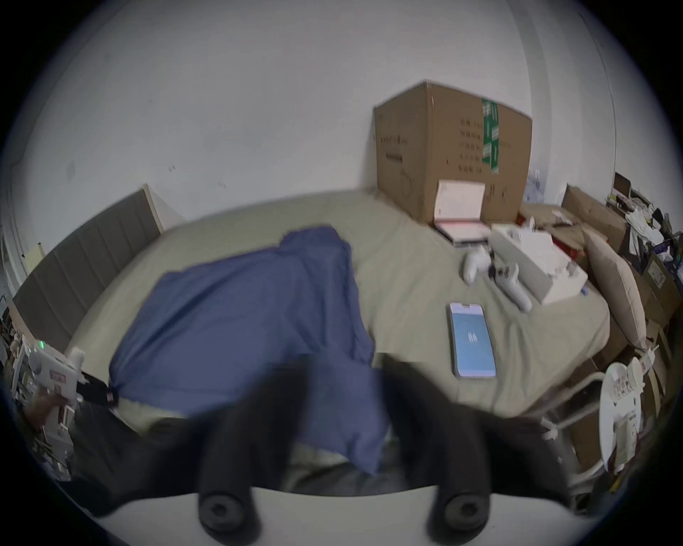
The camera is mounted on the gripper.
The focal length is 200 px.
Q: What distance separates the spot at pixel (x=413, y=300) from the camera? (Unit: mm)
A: Around 370 millimeters.
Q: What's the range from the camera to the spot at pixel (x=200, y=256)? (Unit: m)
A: 0.603 meters or so.
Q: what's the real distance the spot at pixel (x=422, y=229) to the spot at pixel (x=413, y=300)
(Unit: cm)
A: ~33.8 centimeters
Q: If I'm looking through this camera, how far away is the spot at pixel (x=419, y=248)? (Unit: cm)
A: About 52.0 centimeters from the camera.
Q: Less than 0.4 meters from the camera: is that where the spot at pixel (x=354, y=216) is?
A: No.
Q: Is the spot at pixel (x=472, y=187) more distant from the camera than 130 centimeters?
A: No.
